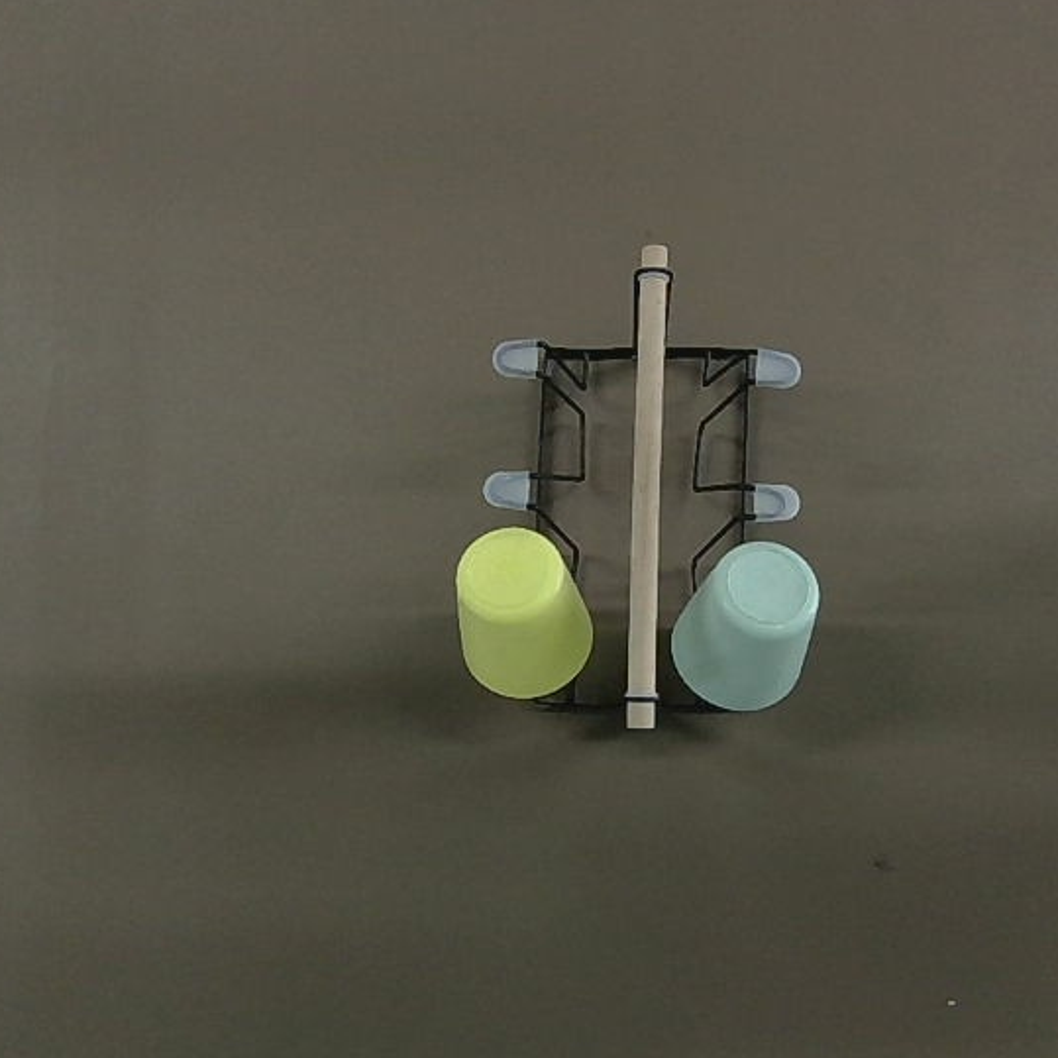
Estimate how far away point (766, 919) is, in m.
0.832
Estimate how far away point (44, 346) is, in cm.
87.1
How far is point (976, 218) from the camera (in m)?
0.881
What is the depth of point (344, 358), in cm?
87.5
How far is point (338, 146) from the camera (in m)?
0.886
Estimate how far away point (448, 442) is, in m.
0.866
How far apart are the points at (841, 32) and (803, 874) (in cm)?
54.8
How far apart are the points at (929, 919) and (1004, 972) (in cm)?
5.4
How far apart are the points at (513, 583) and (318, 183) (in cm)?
34.4
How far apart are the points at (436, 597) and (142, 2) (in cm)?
44.3
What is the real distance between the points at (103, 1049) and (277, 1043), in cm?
10.6
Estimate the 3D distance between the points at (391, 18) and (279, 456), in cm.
30.1
